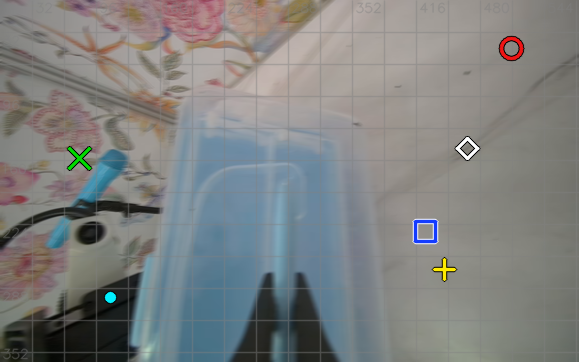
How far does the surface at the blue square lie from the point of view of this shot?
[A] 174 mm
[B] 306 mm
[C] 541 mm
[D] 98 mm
[A]
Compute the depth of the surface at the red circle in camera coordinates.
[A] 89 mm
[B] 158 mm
[B]
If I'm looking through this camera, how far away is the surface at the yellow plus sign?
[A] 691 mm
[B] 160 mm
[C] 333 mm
[B]
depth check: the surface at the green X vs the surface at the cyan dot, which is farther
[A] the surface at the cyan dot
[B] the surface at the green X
[B]
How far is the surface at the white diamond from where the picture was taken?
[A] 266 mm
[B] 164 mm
[B]
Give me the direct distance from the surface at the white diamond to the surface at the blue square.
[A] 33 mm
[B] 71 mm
[B]
